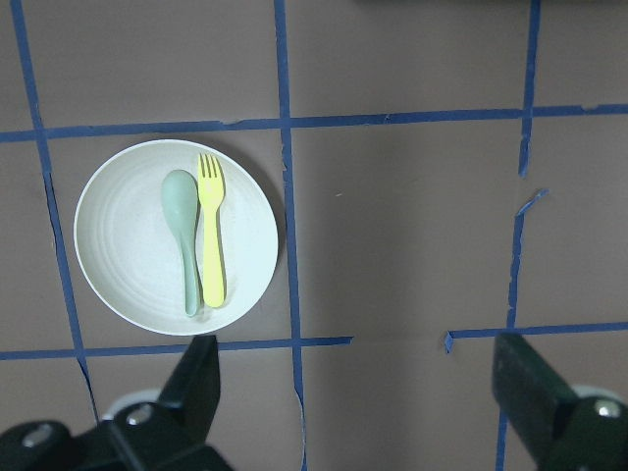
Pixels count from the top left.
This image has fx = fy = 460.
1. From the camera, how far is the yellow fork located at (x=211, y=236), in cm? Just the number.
46.2
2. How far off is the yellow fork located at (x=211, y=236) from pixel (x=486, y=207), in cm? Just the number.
28.2
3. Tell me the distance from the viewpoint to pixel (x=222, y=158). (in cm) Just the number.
43.6
